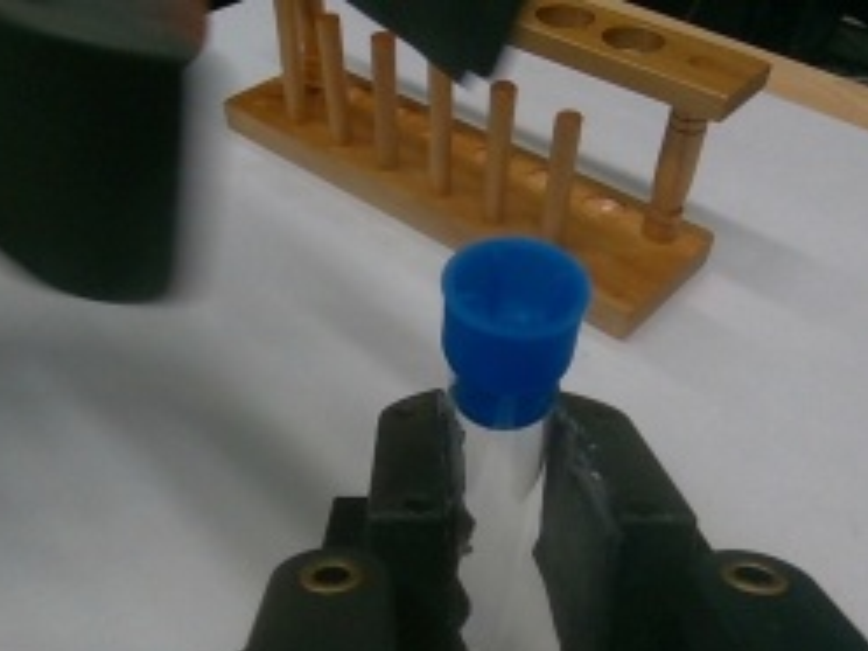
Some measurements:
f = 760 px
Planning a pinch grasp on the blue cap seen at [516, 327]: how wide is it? It measures about 1.2 cm.
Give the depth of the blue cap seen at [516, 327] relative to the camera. Around 7.1 cm.
